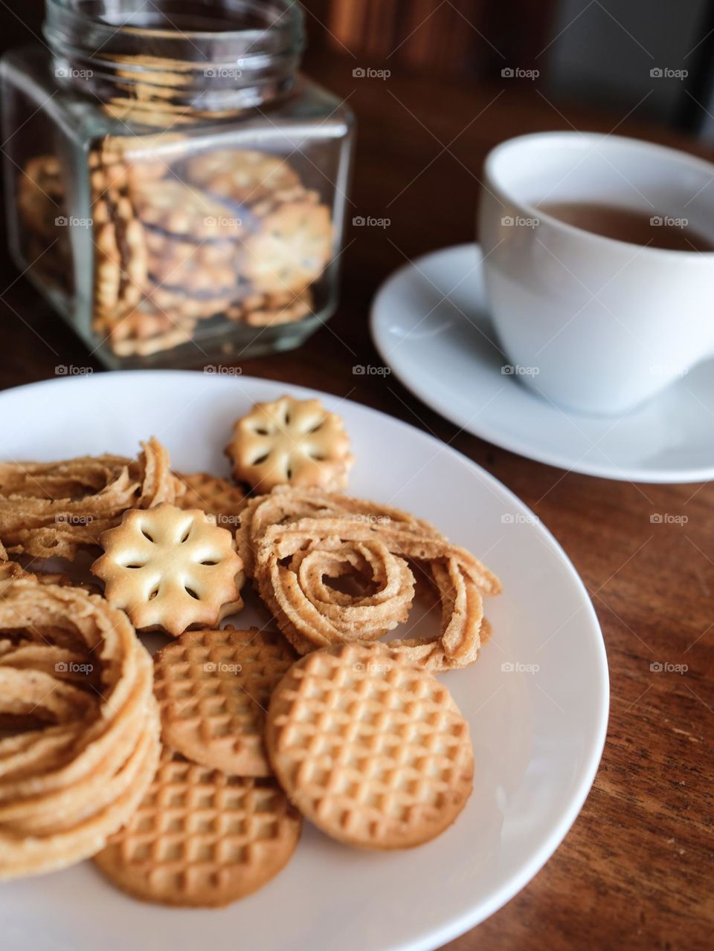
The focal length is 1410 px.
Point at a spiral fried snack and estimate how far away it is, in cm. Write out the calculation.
Pixel: (372, 570)
Opposite edges: (239, 530), (486, 622)
Apparent size = √((486 - 239)² + (622 - 530)²) = 264 px
Actual size ≈ 7.8 cm
Depth = focal length × actual size / apparent size = 1410 × 7.8 / 264 = 41.7 cm
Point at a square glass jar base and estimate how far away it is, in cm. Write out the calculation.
Pixel: (218, 348)
Opposite edges: (104, 365), (330, 316)
Apparent size = √((330 - 104)² + (365 - 316)²) = 231 px
Actual size ≈ 8.5 cm
Depth = focal length × actual size / apparent size = 1410 × 8.5 / 231 = 51.9 cm
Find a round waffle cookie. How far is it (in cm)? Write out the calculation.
Pixel: (202, 837)
Opposite edges: (94, 859), (299, 816)
Apparent size = √((299 - 94)² + (859 - 816)²) = 209 px
Actual size ≈ 5.2 cm
Depth = focal length × actual size / apparent size = 1410 × 5.2 / 209 = 35.1 cm
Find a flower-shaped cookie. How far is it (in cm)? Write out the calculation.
Pixel: (169, 567)
Opposite edges: (105, 553), (238, 585)
Apparent size = √((238 - 105)² + (585 - 553)²) = 137 px
Actual size ≈ 3.9 cm
Depth = focal length × actual size / apparent size = 1410 × 3.9 / 137 = 40.1 cm
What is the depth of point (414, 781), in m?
0.364
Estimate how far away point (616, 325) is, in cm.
47.4
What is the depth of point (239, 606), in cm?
41.2
